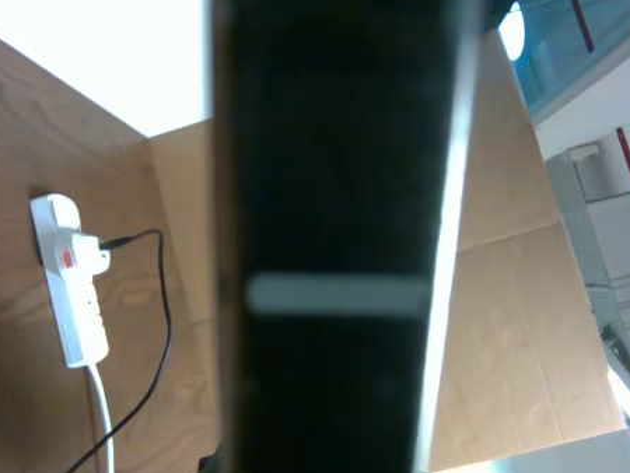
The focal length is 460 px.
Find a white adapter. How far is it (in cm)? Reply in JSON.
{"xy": [73, 256], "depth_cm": 51.2}
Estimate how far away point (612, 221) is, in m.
2.732
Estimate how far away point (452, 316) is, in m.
0.889
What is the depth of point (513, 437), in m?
0.865
